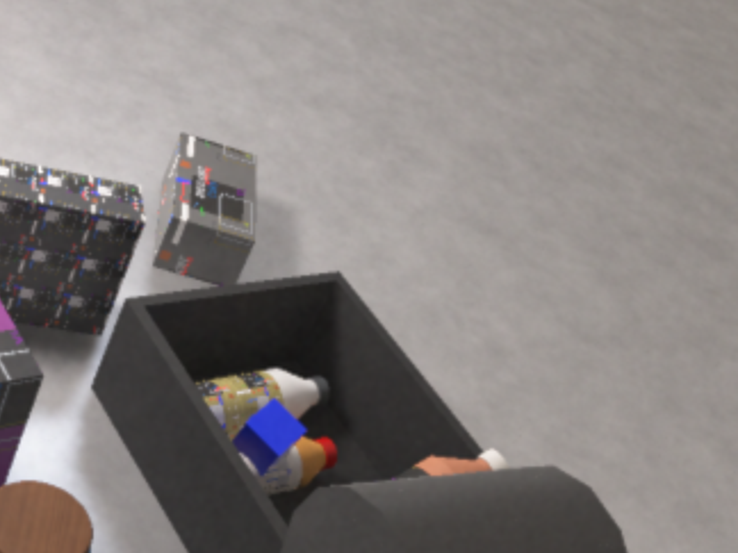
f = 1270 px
Operator: Distance of the box seen at (17, 237) from the lens?
a) 1.17 m
b) 1.69 m
Robot: a
Operator: Depth check: which is nearer the camera, point (69, 504) or point (392, 401)?
a) point (69, 504)
b) point (392, 401)
Robot: a
Operator: i need the depth for point (351, 62)
a) 0.46 m
b) 0.95 m
c) 0.22 m
d) 1.99 m
Robot: d
Operator: distance point (392, 401) and the box seen at (17, 237)
a) 0.69 m
b) 0.23 m
c) 0.40 m
Robot: c
Operator: depth of point (105, 262)
a) 2.00 m
b) 1.22 m
Robot: b
Operator: Estimate how far from the lens point (30, 319) is.
a) 2.06 m
b) 1.24 m
Robot: b
Operator: In the actual world, point (30, 319) is how far from point (69, 504)?
a) 0.11 m
b) 0.25 m
c) 0.37 m
d) 0.16 m
Robot: c
Operator: what is distance of point (315, 463) to the camera
a) 1.20 m
b) 0.85 m
Robot: a
